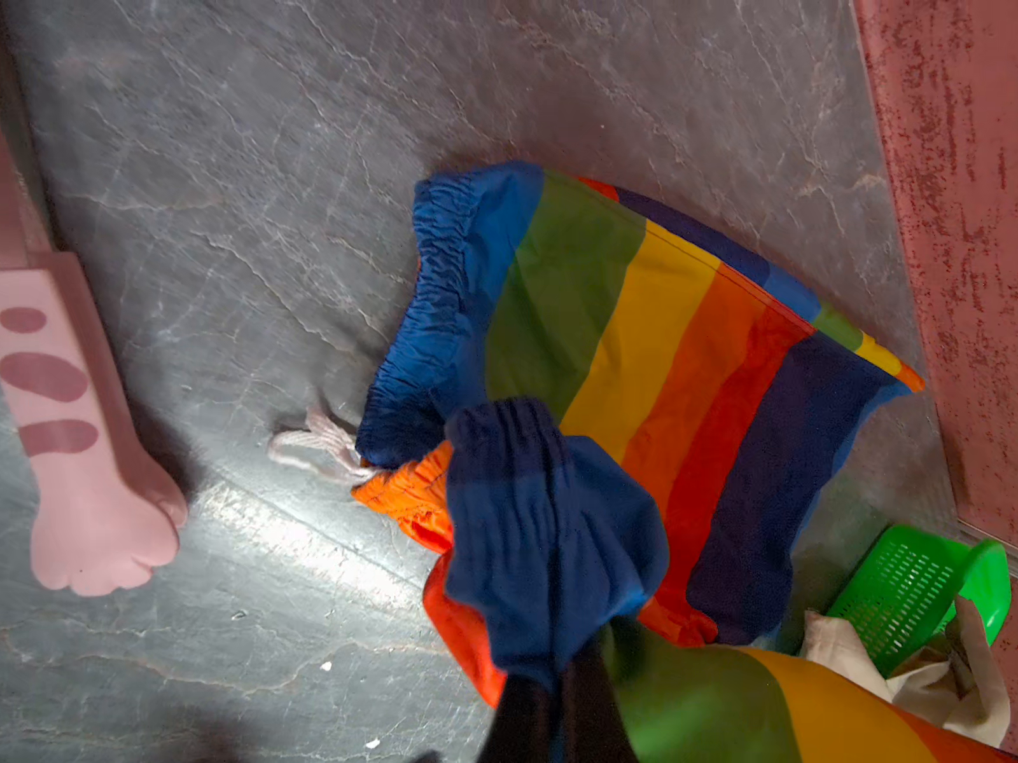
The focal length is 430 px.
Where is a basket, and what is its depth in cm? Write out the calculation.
Location: (896, 599)
Endpoints: (897, 526), (933, 635)
Apparent span = sqrt((933 - 897)**2 + (635 - 526)**2) = 115 px
Real span ~ 12.9 cm
Depth = focal length * real span / apparent span = 430 * 12.9 / 115 = 48.2 cm
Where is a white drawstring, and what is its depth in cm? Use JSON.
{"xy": [327, 438], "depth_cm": 23.2}
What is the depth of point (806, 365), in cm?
36.4
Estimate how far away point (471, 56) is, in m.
0.213
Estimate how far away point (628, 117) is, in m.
0.258
